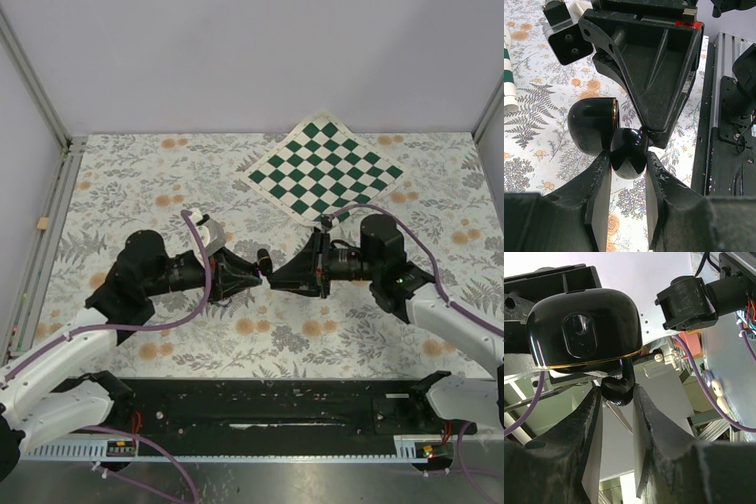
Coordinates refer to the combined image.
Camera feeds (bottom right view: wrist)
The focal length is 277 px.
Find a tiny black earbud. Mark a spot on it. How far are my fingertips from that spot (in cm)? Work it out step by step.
Where the fingertips would meet: pixel (618, 388), depth ≈ 14.9 cm
Tiny black earbud: pixel (617, 388), depth ≈ 13.6 cm
Ahead = object depth - fingertip depth = 13.6 - 14.9 = -1.3 cm
Right of the fingertips ≈ 0.0 cm
Down from the fingertips ≈ -0.1 cm
Distance = √(ahead² + right² + down²) = √((-1.3)² + 0.0² + (-0.1)²) = 1.3 cm
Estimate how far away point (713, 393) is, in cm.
95.0
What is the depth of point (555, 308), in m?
0.12
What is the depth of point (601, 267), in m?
0.74
